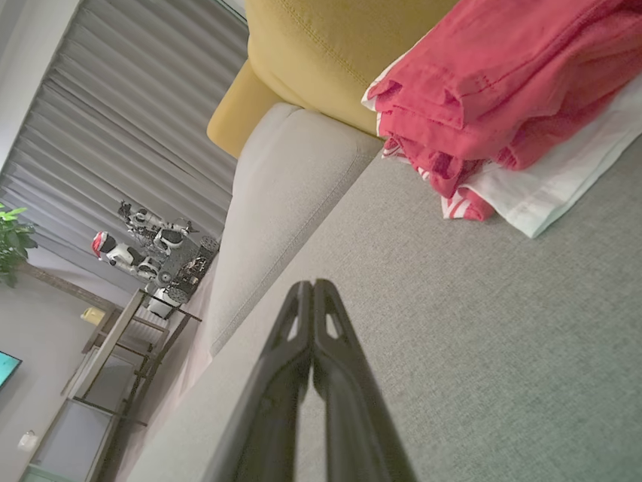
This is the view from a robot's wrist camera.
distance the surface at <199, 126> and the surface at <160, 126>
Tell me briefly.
36.6 cm

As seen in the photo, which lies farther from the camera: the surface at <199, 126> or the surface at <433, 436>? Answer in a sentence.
The farther one is the surface at <199, 126>.

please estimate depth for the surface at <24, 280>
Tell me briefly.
315.4 cm.

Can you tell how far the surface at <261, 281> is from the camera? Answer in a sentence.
The camera is 70.6 cm from the surface at <261, 281>.

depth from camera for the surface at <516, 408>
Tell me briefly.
15.8 cm.

